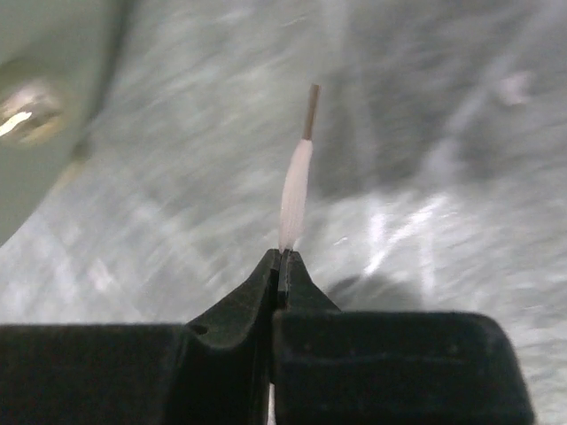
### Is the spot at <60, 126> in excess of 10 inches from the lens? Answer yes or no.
no

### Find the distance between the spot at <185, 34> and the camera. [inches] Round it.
~6 inches

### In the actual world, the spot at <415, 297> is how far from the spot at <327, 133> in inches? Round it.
~3 inches

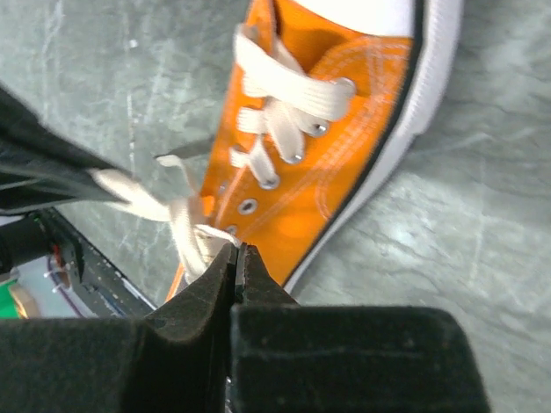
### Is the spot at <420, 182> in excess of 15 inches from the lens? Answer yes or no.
no

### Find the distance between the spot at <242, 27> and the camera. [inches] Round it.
~6 inches

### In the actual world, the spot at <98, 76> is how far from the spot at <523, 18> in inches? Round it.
~12 inches

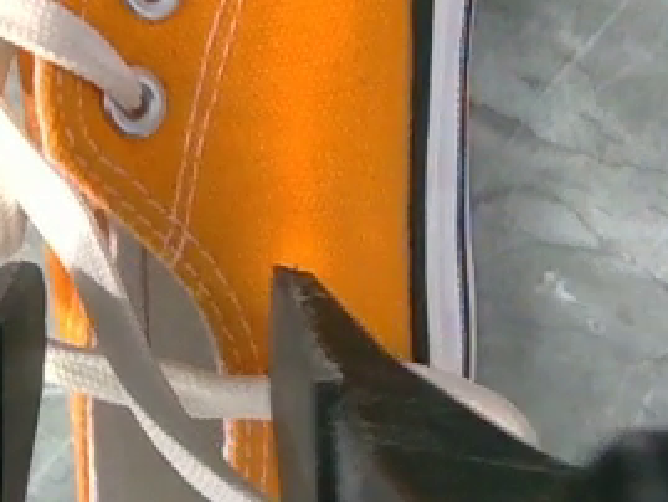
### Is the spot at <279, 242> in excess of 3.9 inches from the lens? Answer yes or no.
yes

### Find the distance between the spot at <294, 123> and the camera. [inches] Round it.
~6 inches

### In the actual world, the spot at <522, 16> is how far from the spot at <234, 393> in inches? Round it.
~3 inches

